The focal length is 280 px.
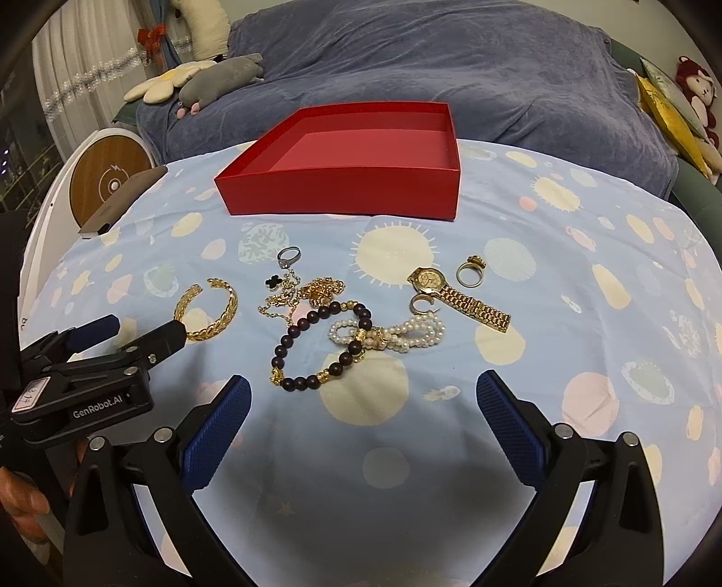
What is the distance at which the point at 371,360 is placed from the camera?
0.161 m

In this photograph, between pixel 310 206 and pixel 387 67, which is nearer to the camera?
pixel 310 206

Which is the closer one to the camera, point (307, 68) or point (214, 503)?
point (214, 503)

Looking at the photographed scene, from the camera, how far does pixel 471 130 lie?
0.646 metres

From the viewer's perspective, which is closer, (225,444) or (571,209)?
(225,444)

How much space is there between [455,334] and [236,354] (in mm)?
145

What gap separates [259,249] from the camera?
9.26 inches

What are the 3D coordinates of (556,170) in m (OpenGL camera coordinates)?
(0.274, 0.172, -0.291)

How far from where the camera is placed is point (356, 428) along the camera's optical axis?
13.7cm

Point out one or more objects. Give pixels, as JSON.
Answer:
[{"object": "dark wooden bead bracelet", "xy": [315, 345]}]

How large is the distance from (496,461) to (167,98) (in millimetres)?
1504

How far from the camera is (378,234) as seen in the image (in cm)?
22.8

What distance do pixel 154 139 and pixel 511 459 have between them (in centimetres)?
145.6

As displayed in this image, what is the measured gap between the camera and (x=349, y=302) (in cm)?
18.3

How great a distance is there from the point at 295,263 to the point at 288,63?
1.330 meters

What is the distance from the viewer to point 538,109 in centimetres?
56.0

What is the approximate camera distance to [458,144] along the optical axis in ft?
1.107

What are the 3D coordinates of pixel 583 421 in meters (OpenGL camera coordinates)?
(0.135, -0.078, -0.115)
